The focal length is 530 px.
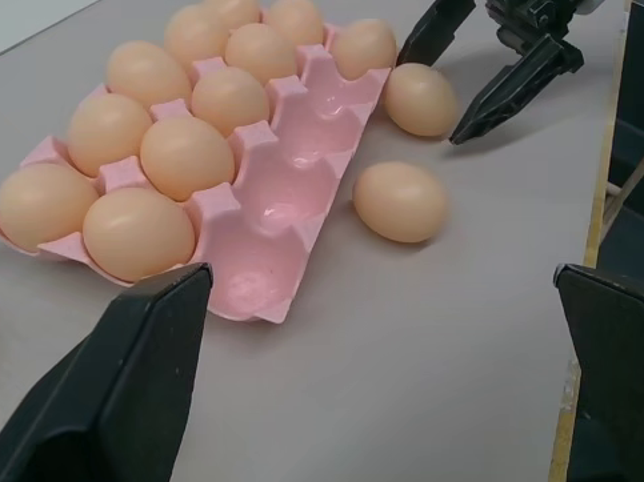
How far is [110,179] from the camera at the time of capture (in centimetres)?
22.2

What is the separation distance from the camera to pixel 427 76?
0.304 m

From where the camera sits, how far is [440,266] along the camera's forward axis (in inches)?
9.96

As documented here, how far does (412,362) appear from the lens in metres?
0.217

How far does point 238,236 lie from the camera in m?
0.223

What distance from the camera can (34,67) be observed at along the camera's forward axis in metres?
0.328

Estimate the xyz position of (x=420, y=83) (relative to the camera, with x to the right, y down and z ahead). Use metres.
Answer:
(0.056, -0.090, 0.301)

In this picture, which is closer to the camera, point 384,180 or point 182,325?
point 182,325

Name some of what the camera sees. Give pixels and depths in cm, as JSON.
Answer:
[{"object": "corner egg", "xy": [422, 99], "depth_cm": 30.0}]

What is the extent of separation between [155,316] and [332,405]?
14.0 cm

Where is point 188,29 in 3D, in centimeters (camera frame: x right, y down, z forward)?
(-7.3, -11.5, 29.1)

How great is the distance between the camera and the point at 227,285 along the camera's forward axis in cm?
22.4

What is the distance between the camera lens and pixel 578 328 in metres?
0.094

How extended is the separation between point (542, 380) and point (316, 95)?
19.2 centimetres

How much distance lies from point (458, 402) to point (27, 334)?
0.173 m

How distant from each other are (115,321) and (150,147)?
0.165 meters

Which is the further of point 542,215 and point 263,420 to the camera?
point 542,215

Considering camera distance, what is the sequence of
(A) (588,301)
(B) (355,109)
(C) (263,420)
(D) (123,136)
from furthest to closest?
(B) (355,109) → (D) (123,136) → (C) (263,420) → (A) (588,301)
